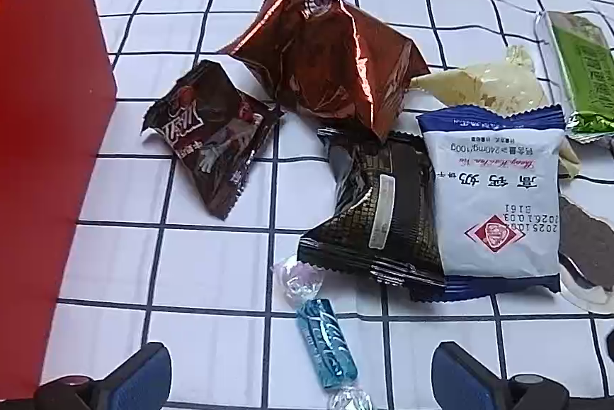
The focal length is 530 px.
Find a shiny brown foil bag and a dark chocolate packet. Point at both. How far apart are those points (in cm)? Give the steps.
Shiny brown foil bag: at (329, 60), depth ≈ 22.8 cm
Dark chocolate packet: at (215, 128), depth ≈ 21.7 cm
Offset in the image plane ≈ 5.8 cm
Depth offset = 22.8 - 21.7 = 1.1 cm
Distance = √(offset in the image plane² + depth offset²) = √(5.8² + 1.1²) = 5.9 cm
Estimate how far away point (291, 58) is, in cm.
23.8
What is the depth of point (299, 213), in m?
0.232
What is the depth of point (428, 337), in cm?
20.3
